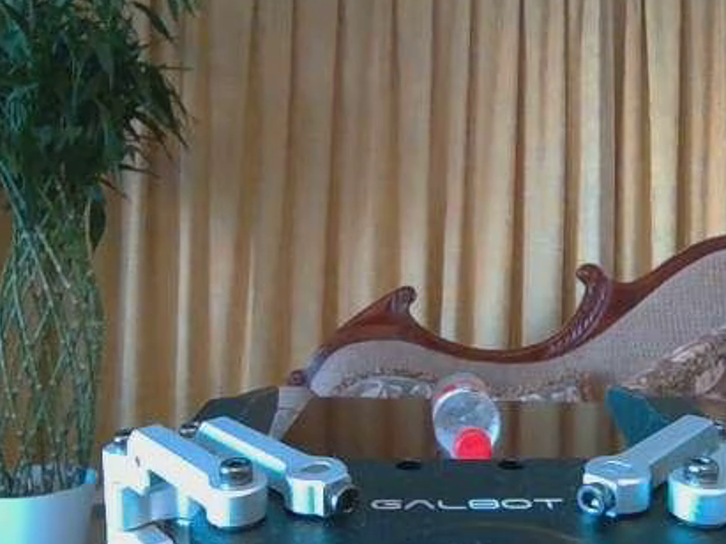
bottle (x, y): (463, 419)
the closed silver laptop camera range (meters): Not in the image
